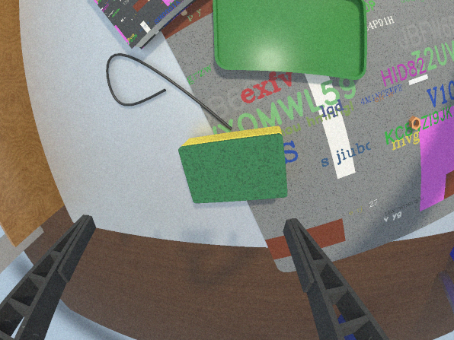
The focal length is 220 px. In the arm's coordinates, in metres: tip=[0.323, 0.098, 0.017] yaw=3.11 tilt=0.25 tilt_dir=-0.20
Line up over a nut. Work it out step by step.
Nut: at (417, 123)
Where the gripper would land: (227, 144)
Offset right in the image ≈ 0.207 m
Offset up in the image ≈ 0.040 m
Image right, in the arm's axes = (cos(yaw), sin(yaw)) = (cos(3.11), sin(3.11)) = (-1.000, 0.032)
Image up, in the arm's axes = (-sin(yaw), cos(yaw)) = (-0.032, -1.000)
Move = offset right × image right + offset up × image up = 0.207 × (-1.000, 0.032) + 0.040 × (-0.032, -1.000) = (-0.208, -0.033) m
Goal = tip + move = (0.323, 0.098) + (-0.208, -0.033) = (0.115, 0.065) m
Distance to move = √((-0.208)² + (-0.033)²) = 0.211 m
Already lined up (within 0.02 m)? 0.211 ≥ 0.02, so no
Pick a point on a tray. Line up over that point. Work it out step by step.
Tray: at (290, 28)
Where the gripper would land: (227, 144)
Offset right in the image ≈ 0.051 m
Offset up in the image ≈ 0.109 m
Image right, in the arm's axes = (cos(yaw), sin(yaw)) = (cos(3.11), sin(3.11)) = (-1.000, 0.032)
Image up, in the arm's axes = (-sin(yaw), cos(yaw)) = (-0.032, -1.000)
Move = offset right × image right + offset up × image up = 0.051 × (-1.000, 0.032) + 0.109 × (-0.032, -1.000) = (-0.054, -0.107) m
Goal = tip + move = (0.323, 0.098) + (-0.054, -0.107) = (0.269, -0.009) m
Distance to move = √((-0.054)² + (-0.107)²) = 0.120 m
Already lined up (within 0.02 m)? 0.120 ≥ 0.02, so no
